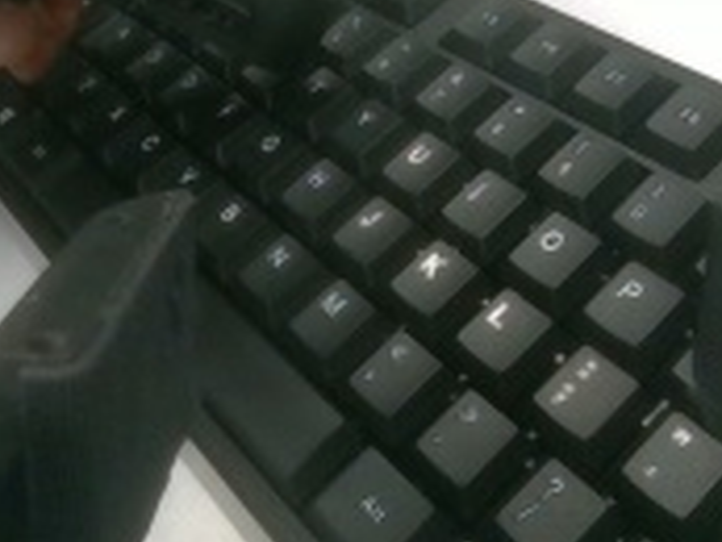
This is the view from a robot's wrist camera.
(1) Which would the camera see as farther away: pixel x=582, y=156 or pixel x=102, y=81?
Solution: Pixel x=102, y=81, by depth.
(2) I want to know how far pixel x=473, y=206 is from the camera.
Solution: 185 mm.
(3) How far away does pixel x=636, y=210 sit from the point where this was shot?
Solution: The depth is 172 mm.
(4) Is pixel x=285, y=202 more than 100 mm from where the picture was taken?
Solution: yes
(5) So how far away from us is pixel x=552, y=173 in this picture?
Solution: It's 183 mm away.
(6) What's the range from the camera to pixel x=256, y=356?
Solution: 182 mm or so.
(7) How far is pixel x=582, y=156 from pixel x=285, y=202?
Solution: They're about 65 mm apart.
